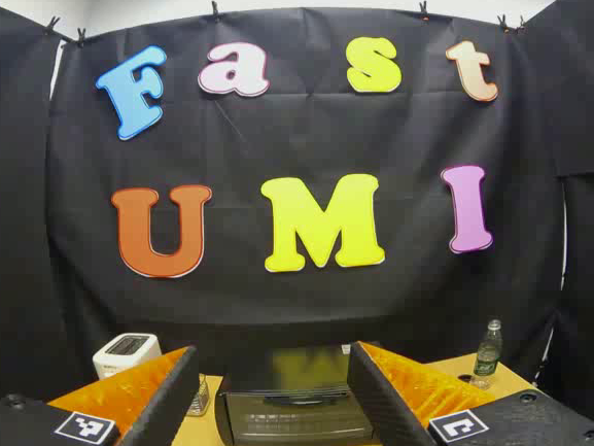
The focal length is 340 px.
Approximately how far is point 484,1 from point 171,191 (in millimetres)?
1624

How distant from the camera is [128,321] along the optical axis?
0.853 metres

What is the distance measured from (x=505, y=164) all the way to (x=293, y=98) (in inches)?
28.61

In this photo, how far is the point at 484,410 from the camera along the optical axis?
0.228 feet

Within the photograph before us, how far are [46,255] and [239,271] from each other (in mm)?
627

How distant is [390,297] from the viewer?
89.4cm

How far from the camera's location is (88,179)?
2.825 feet

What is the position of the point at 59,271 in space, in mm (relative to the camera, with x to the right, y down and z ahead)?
(-757, 189, 844)

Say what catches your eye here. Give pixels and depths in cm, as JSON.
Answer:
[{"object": "oven", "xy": [293, 411], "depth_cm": 48.3}]

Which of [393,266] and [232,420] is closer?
[232,420]

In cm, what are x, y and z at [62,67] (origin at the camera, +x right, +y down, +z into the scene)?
(-85.0, -63.7, 84.0)

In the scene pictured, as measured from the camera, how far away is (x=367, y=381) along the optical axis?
120mm

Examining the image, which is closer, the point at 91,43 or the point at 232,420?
the point at 232,420

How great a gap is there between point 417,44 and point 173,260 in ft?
3.710

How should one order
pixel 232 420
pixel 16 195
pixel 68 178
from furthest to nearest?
1. pixel 68 178
2. pixel 16 195
3. pixel 232 420

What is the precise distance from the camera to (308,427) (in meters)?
0.486

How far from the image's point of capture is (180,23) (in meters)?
0.898

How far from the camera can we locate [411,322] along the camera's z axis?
2.942 ft
